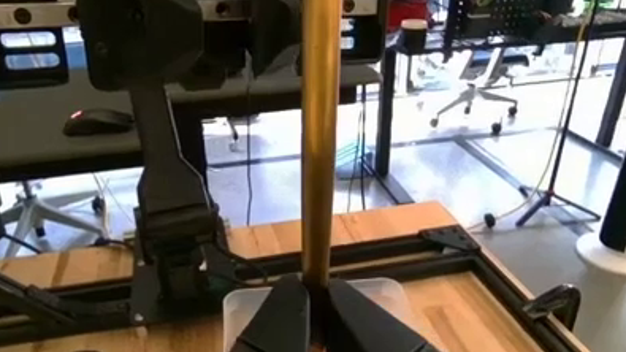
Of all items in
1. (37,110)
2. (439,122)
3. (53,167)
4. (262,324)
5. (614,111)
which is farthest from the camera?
(439,122)

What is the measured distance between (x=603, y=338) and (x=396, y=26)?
1.504 m

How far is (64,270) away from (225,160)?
2333mm

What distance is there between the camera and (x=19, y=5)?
20.3cm

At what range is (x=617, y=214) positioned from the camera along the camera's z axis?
2081mm

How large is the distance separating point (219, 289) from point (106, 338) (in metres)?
0.137

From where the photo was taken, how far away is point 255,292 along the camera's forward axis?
1.815 ft

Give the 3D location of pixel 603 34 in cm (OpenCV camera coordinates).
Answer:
(128.2, -62.6, 239.6)

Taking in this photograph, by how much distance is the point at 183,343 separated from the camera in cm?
54.5

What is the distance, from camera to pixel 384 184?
2.744 meters

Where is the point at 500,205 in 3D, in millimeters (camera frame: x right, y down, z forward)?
(902, 146, 2546)

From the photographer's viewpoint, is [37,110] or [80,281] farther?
[37,110]

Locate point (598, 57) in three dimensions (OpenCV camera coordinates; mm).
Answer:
(2007, -828, 3803)

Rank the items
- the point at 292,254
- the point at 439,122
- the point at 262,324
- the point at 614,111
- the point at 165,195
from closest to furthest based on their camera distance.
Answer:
the point at 262,324
the point at 165,195
the point at 292,254
the point at 614,111
the point at 439,122

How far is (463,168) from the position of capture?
115.00 inches

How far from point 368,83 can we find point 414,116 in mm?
2676

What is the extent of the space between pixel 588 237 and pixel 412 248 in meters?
1.874

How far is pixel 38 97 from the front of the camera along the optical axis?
3.790ft

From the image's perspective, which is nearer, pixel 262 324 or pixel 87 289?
pixel 262 324

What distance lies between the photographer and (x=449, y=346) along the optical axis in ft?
1.799

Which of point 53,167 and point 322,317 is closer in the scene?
point 322,317

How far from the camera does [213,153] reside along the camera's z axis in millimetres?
3100

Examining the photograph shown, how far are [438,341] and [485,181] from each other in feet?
7.735
